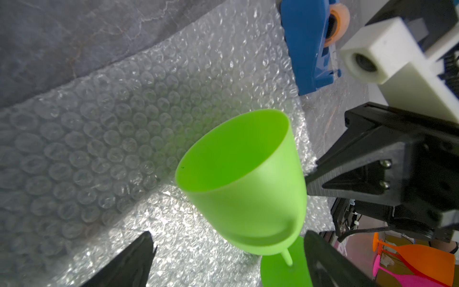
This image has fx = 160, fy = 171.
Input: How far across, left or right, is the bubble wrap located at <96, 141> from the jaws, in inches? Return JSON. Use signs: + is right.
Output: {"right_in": -3.2}
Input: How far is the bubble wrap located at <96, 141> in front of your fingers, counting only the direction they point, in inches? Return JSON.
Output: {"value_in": 1.1}
